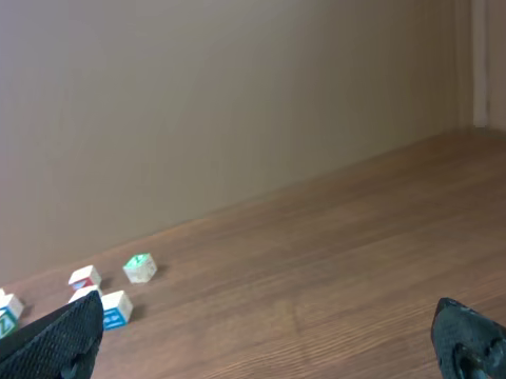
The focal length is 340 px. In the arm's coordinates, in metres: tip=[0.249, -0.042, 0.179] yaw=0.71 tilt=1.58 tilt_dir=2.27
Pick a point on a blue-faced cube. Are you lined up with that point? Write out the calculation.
Blue-faced cube: at (117, 304)
Going straight down, the gripper lands: below the image
Gap right in the image ≈ -0.235 m
Gap up in the image ≈ 0.245 m
Image right, in the arm's axes = (cos(yaw), sin(yaw)) = (cos(0.71), sin(0.71)) = (0.758, 0.652)
Image up, in the arm's axes = (-sin(yaw), cos(yaw)) = (-0.652, 0.758)
Move = gap right * image right + gap up * image up = -0.235 * (0.758, 0.652) + 0.245 * (-0.652, 0.758) = (-0.338, 0.032) m
Target = tip + move = (0.249, -0.042) + (-0.338, 0.032) = (-0.089, -0.010) m
Distance to move = sqrt((-0.338)^2 + 0.032^2) = 0.340 m
Lined up (within 0.02 m)? 0.340 >= 0.02, so no
